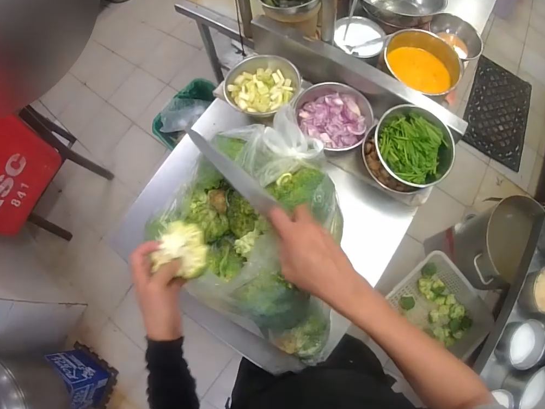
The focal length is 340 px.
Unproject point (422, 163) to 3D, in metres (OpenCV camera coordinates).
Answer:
(0.296, -0.079, 0.615)

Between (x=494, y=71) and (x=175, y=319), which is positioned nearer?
(x=175, y=319)

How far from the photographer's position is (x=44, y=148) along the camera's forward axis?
3.859ft

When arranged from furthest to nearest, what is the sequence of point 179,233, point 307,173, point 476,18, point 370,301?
point 476,18 → point 307,173 → point 179,233 → point 370,301

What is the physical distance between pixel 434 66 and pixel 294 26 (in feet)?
1.229

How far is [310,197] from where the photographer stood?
1.764 ft

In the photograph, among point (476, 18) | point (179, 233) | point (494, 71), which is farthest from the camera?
point (494, 71)

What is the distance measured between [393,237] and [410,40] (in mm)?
476

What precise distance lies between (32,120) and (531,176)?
271.6cm

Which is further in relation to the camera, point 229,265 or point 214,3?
point 214,3

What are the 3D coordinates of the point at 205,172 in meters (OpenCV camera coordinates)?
(-0.125, -0.059, 0.613)

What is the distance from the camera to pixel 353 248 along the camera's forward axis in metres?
0.696

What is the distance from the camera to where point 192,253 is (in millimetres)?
469

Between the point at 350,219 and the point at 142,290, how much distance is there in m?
0.459

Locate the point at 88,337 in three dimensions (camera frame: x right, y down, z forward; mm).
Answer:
(-1046, 773, 1589)

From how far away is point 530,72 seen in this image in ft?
5.942

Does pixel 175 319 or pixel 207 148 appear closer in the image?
pixel 175 319

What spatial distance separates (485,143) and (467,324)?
3.818 ft

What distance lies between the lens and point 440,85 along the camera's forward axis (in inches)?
27.92

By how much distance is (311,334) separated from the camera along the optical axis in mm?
551

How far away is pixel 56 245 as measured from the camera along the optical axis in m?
1.720

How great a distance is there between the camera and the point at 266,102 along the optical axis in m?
0.759

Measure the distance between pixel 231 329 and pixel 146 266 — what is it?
237 millimetres
